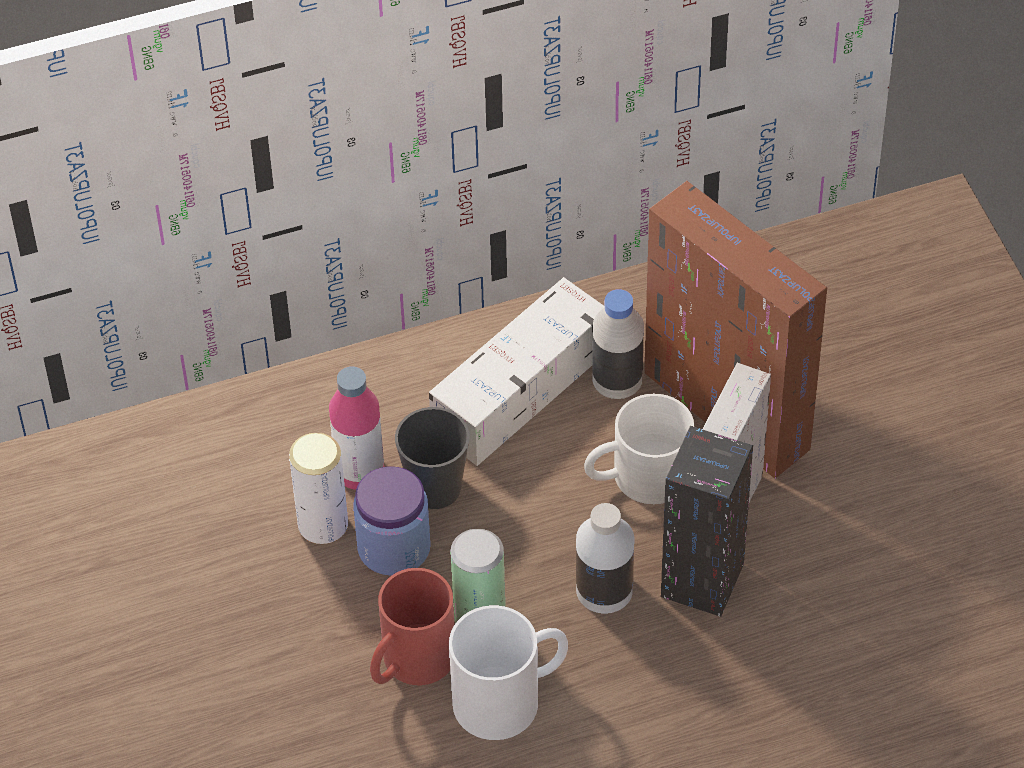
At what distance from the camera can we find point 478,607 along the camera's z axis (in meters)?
3.120

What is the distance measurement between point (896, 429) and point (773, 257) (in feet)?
1.033

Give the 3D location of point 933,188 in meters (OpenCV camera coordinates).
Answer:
(0.482, -0.223, 3.532)

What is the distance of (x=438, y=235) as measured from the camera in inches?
144.65

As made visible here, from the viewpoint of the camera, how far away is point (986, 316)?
3419 millimetres

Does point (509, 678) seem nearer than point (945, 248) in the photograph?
Yes

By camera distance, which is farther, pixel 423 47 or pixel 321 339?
pixel 321 339

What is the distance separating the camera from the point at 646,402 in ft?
10.701

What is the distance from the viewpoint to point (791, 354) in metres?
3.126

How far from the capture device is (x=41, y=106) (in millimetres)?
3284

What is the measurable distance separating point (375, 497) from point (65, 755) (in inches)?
15.98

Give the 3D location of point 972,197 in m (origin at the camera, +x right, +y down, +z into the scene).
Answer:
(0.525, -0.213, 3.523)

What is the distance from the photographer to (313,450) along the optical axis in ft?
10.360

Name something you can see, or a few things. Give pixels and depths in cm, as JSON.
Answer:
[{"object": "bottle", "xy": [618, 347], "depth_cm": 328.6}, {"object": "jar", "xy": [391, 520], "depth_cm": 314.5}]

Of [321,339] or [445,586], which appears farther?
[321,339]

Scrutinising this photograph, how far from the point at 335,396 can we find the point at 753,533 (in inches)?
18.21

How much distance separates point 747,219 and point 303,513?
88.9cm

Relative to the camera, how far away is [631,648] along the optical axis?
3166 millimetres
